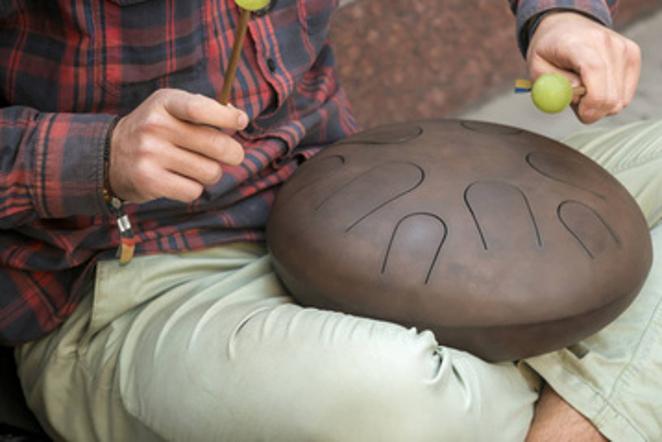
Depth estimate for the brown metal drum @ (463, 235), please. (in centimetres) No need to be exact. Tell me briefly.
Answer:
Around 113 cm.
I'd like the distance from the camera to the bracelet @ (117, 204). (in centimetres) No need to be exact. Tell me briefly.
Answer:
The depth is 115 cm.
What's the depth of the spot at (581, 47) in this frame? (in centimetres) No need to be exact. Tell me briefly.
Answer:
I'd say 125 cm.
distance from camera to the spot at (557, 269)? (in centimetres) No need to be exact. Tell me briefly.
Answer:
It's about 113 cm away.
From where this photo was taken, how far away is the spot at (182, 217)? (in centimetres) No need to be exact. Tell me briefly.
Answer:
The spot at (182, 217) sits about 126 cm away.
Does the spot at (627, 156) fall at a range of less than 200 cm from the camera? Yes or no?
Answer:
yes
